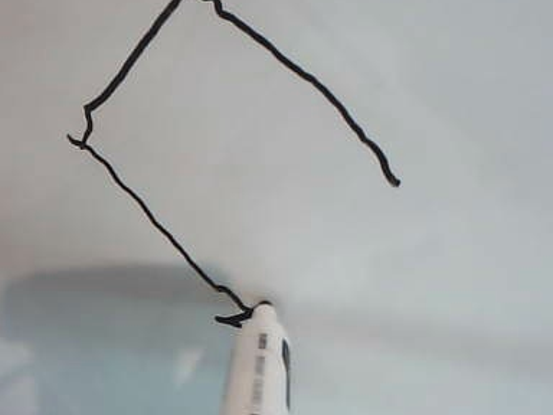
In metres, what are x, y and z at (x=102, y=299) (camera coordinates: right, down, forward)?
(-0.061, 0.032, 0.233)

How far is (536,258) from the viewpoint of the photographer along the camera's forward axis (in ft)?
0.470

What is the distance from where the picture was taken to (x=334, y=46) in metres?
0.153

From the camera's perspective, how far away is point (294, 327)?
18.8 centimetres

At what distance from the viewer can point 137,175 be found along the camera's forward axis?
203mm

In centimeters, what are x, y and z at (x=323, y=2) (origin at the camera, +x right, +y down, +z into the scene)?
(1.1, -4.7, 15.1)

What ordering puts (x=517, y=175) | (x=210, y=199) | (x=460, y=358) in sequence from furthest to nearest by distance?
(x=210, y=199) > (x=460, y=358) > (x=517, y=175)

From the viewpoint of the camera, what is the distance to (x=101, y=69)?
7.70 inches

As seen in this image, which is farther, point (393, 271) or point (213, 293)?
point (213, 293)

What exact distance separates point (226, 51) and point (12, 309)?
15.9cm

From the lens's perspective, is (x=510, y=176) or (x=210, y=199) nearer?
(x=510, y=176)

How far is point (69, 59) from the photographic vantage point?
0.661 feet

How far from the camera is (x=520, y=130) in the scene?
136 mm

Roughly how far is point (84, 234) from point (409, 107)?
0.419ft

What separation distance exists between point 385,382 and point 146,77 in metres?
0.108

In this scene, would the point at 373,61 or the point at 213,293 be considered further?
the point at 213,293

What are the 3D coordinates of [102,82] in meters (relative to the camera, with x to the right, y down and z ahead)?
(-0.051, -0.037, 0.197)

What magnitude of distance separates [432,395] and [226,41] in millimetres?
106

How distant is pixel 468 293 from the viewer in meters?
0.155

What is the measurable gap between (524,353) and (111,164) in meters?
0.132

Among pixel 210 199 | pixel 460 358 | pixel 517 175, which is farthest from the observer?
pixel 210 199

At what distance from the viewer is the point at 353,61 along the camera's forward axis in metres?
0.151
